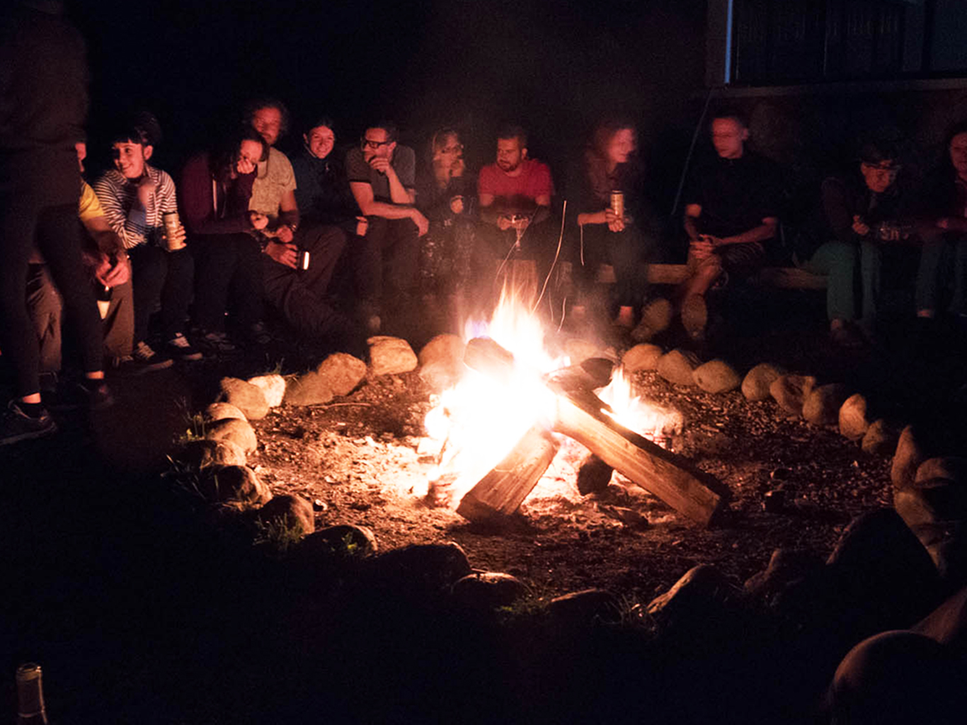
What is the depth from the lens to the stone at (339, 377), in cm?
537.5
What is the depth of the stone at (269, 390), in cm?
516.4
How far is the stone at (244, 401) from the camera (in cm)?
493.8
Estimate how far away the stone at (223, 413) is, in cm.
467.2
